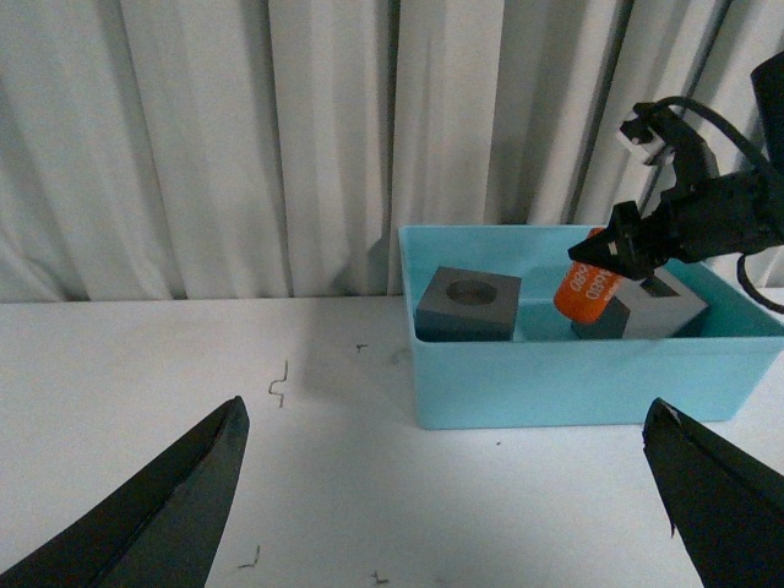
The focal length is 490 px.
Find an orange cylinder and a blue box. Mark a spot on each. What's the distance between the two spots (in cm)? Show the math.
Orange cylinder: pixel (589, 287), depth ≈ 42.6 cm
Blue box: pixel (543, 379), depth ≈ 40.3 cm
Gap across the image ≈ 9.0 cm
Depth gap = 42.6 - 40.3 = 2.3 cm
Total distance = √(gap across the image² + depth gap²) = √(9.0² + 2.3²) = 9.3 cm
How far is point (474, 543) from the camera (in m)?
0.35
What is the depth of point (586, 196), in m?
0.58
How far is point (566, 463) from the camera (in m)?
0.41
